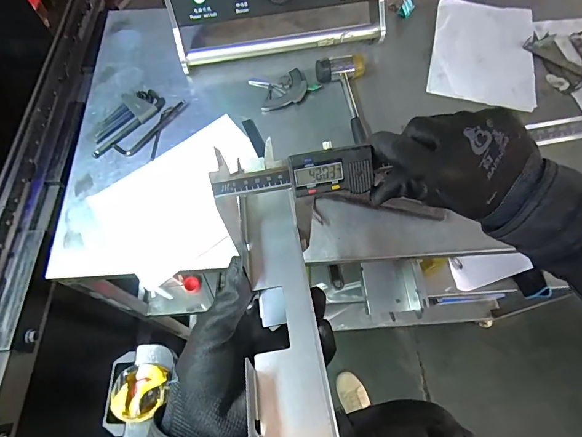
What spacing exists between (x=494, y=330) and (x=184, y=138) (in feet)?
4.50

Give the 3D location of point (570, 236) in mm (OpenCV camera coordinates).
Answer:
(214, 14, 271)

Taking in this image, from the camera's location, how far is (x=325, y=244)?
0.59 meters

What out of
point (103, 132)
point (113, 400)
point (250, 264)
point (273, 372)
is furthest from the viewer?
point (103, 132)

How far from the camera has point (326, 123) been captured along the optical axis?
694mm

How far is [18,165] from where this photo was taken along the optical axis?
2.142 ft

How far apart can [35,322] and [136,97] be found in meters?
0.45

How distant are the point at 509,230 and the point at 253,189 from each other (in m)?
0.21

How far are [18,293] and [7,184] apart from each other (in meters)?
0.20

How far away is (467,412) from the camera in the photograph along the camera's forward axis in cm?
138.0

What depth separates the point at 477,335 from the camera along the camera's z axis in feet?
4.67

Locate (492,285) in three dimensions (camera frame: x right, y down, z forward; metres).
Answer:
(0.521, 0.174, 0.915)

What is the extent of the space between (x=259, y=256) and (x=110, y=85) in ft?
2.12

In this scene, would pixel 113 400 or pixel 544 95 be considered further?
pixel 544 95

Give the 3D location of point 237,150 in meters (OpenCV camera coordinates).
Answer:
(-0.102, -0.128, 0.668)

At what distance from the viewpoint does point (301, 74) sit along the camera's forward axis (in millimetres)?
751

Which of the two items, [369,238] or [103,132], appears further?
[103,132]

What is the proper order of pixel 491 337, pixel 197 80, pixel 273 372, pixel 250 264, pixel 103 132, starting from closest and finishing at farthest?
1. pixel 273 372
2. pixel 250 264
3. pixel 103 132
4. pixel 197 80
5. pixel 491 337

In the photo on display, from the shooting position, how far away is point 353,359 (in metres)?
1.42

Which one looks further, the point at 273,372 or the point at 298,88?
the point at 298,88

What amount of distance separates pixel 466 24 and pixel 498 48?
0.10 m

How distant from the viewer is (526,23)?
2.687 ft

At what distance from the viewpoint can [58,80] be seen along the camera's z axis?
0.75 metres
